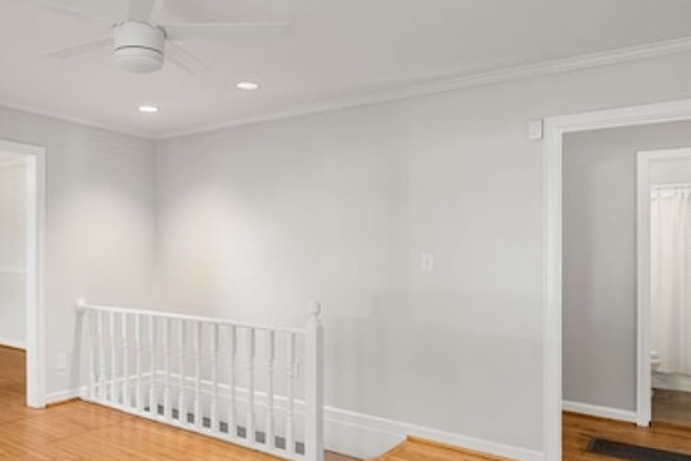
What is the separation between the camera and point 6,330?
7225 mm

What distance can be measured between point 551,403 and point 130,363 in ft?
11.6

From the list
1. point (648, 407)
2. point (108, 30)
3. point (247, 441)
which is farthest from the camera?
point (648, 407)

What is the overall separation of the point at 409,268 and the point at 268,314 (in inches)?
52.7

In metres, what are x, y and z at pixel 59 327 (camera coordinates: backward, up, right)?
(-4.50, -0.82, -2.45)

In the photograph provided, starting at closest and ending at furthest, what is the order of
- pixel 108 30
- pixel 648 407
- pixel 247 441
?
pixel 108 30 → pixel 247 441 → pixel 648 407

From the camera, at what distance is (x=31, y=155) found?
4408 mm

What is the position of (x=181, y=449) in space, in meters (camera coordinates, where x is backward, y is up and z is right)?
(-3.57, -1.47, -1.10)

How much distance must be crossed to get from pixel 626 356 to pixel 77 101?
487 cm

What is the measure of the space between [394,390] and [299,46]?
2.46 m

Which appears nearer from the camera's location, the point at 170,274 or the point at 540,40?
the point at 540,40

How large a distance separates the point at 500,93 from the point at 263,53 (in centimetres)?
155

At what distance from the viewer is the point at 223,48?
130 inches

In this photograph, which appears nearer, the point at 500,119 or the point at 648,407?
the point at 500,119

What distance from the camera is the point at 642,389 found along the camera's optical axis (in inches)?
189

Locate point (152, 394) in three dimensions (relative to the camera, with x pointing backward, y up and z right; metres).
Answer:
(-3.98, -1.23, -1.45)

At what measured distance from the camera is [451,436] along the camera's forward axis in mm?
3916

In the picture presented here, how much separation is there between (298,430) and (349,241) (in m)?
1.69

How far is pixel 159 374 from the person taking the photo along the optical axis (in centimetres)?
510

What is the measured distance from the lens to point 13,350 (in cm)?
694

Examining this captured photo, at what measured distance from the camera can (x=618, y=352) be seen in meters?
4.96

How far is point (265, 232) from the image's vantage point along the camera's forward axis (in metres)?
4.82

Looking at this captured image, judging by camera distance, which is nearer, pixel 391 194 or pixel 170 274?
pixel 391 194
